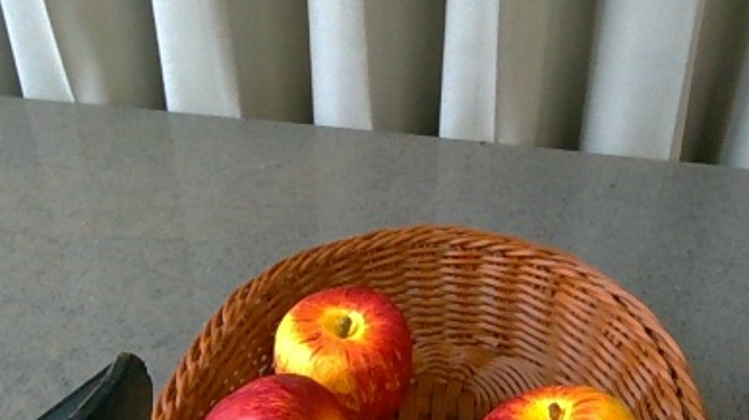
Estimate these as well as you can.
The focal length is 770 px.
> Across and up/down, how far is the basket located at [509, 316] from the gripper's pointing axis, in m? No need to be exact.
It's 0.06 meters right and 0.20 meters down.
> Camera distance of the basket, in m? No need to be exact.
I'd say 0.44 meters.
